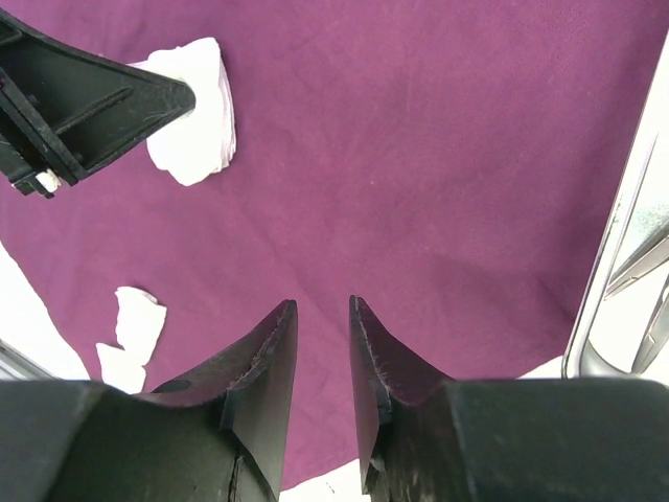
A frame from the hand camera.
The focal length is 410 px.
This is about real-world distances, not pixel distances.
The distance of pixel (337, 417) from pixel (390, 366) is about 21 cm.
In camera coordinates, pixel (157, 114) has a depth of 23 cm.
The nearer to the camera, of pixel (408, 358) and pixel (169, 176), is pixel (408, 358).
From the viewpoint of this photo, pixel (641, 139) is 13 cm away.
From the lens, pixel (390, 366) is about 8 cm away.
